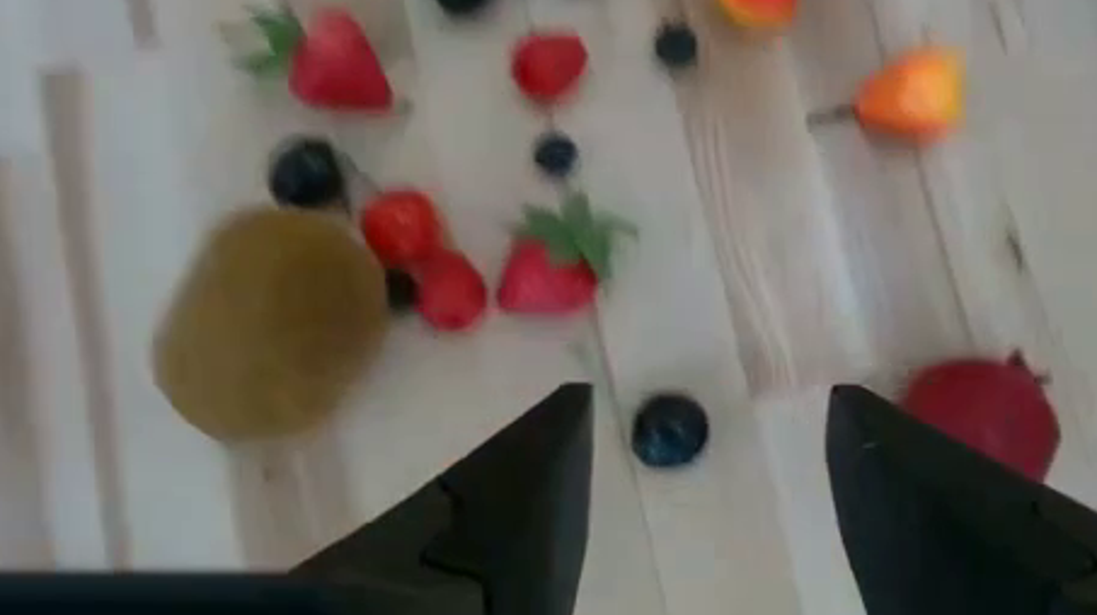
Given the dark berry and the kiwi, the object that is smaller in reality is the dark berry.
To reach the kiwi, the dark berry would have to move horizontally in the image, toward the left.
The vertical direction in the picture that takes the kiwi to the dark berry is down.
